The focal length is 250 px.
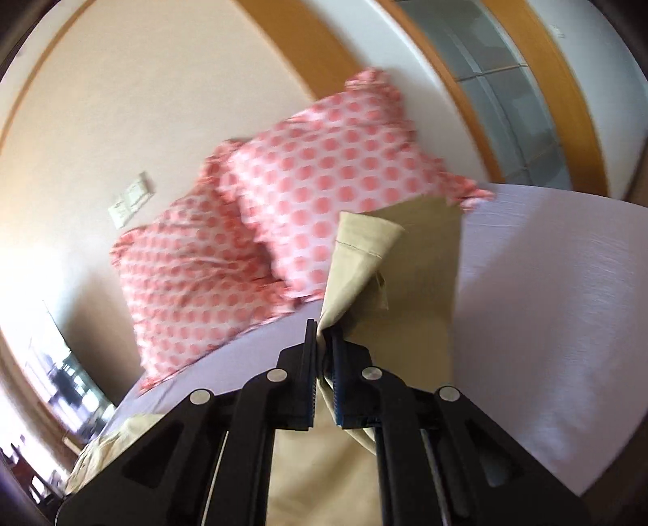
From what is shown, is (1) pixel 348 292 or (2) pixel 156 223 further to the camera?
(2) pixel 156 223

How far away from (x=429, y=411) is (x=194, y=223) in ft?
1.94

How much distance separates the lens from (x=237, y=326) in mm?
480

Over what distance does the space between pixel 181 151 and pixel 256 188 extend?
302mm

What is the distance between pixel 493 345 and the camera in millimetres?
160

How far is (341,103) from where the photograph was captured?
42.9 centimetres

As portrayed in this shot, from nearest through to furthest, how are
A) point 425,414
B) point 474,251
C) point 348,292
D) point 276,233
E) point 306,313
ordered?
point 425,414 → point 348,292 → point 474,251 → point 306,313 → point 276,233

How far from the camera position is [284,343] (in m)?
0.37

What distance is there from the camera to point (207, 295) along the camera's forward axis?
0.51 meters

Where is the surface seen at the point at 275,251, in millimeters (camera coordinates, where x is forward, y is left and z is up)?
(507, 100, 25)

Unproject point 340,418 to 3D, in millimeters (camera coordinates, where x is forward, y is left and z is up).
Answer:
(66, -5, -48)

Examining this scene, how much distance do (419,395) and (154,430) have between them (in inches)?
3.33

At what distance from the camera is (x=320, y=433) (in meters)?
0.18

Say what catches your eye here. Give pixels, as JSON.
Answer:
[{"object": "pant leg", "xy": [361, 251]}, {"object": "pants", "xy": [421, 291]}]

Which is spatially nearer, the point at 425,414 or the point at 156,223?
the point at 425,414

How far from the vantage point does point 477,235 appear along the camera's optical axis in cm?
31.8

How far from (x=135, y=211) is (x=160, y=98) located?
35.1 cm

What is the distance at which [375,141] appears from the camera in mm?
416
